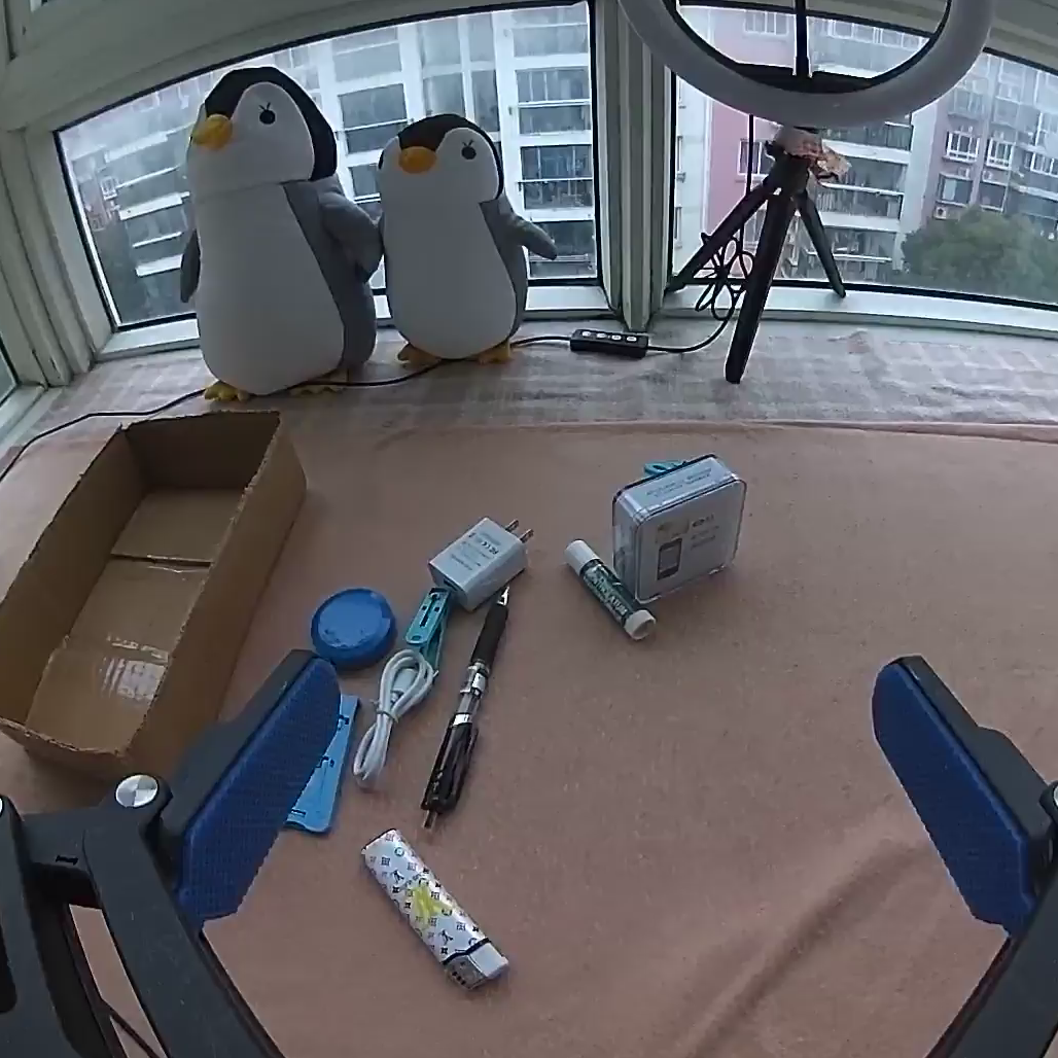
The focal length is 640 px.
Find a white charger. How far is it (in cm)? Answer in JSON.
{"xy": [483, 560], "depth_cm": 35.5}
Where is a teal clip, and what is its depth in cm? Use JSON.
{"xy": [425, 634], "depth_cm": 31.3}
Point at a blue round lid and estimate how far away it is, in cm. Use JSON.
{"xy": [351, 630], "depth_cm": 32.8}
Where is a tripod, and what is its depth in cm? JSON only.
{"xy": [780, 194], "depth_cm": 47.4}
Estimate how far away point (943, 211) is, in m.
0.577
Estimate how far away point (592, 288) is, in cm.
63.1
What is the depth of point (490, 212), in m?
0.479
